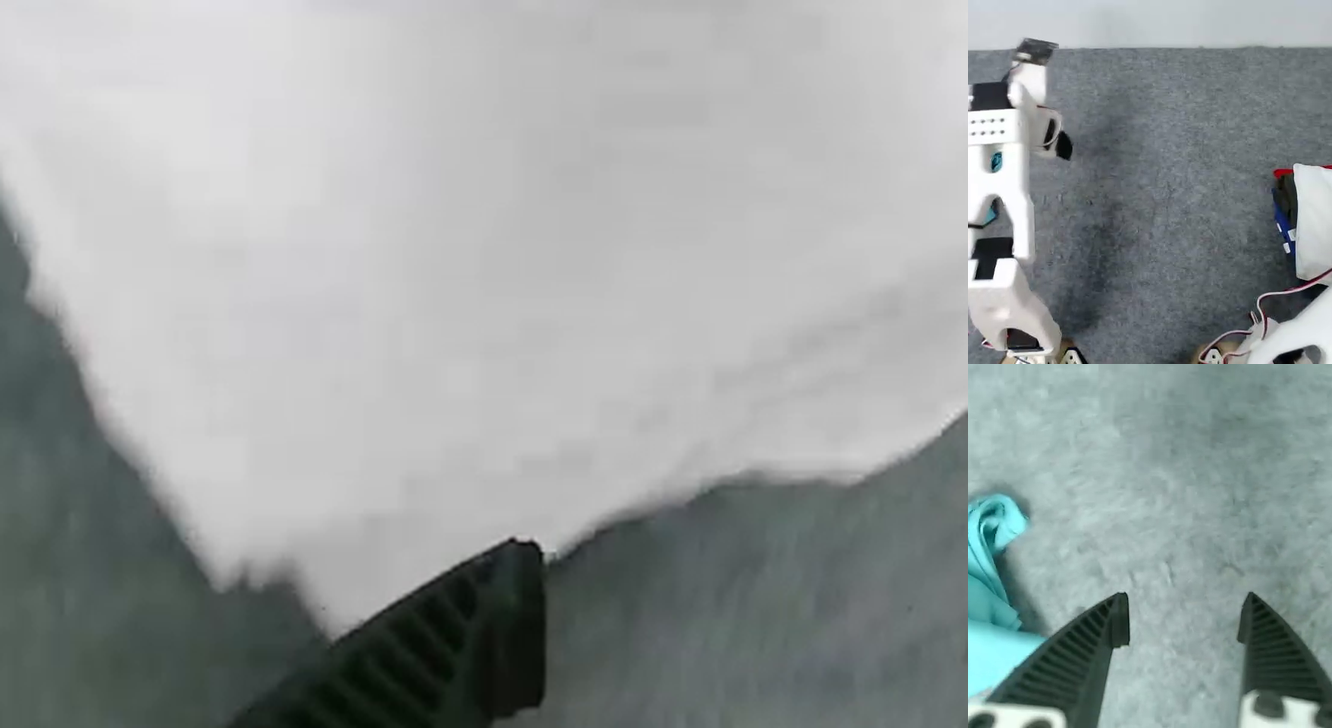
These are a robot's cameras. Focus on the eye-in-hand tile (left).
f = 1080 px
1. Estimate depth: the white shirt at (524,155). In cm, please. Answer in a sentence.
The white shirt at (524,155) is at a depth of 22.1 cm.
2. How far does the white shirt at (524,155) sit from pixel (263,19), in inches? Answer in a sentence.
A string stretched from pixel (263,19) to the white shirt at (524,155) would measure 2.2 in.
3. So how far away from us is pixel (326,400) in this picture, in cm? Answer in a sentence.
Pixel (326,400) is at a depth of 22.3 cm.
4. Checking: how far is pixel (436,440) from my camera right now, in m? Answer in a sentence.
The depth of pixel (436,440) is 0.224 m.
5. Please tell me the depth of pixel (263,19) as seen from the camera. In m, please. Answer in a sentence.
Pixel (263,19) has a depth from the camera of 0.221 m.
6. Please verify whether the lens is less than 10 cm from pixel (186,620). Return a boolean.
false
